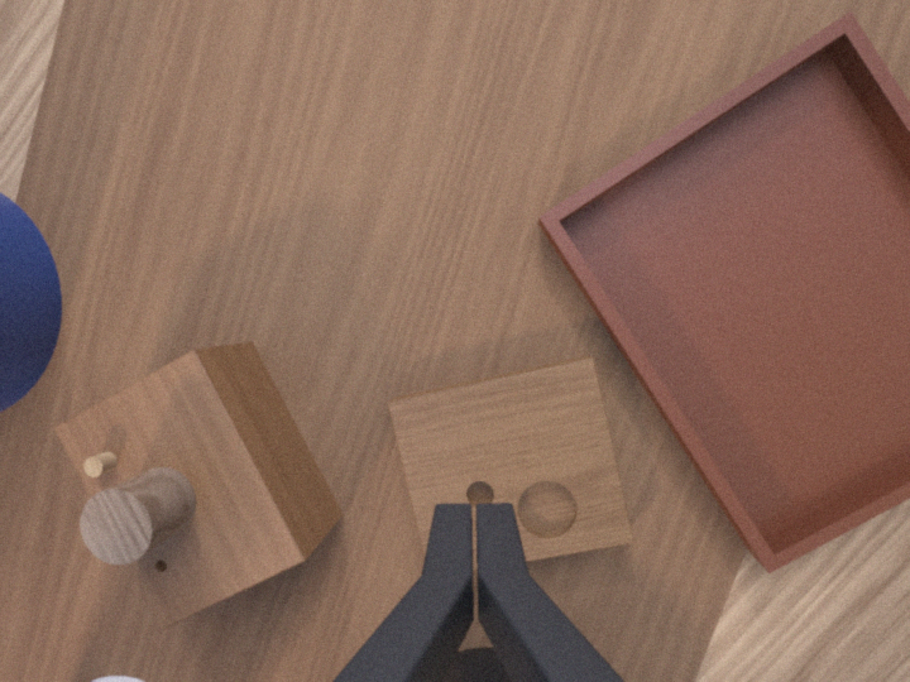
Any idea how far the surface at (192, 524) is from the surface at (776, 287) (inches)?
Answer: 8.6 inches.
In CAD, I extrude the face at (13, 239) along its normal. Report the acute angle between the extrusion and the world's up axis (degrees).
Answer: 87 deg.
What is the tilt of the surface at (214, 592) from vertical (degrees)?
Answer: 90 deg.
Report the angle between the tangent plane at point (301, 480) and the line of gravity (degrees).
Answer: 0 deg.
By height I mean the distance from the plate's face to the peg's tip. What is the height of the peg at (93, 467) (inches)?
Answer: 0.3 inches.
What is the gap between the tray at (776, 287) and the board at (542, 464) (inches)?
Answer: 0.4 inches.
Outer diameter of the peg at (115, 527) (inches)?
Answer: 0.9 inches.
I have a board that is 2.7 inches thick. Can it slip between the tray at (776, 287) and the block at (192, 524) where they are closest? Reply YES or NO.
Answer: YES.
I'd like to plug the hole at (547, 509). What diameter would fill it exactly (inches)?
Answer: 0.8 inches.
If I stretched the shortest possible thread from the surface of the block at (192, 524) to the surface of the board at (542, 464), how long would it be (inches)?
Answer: 1.2 inches.
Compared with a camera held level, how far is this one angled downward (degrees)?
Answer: 83 deg.
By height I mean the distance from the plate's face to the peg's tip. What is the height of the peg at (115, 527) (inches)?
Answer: 0.9 inches.
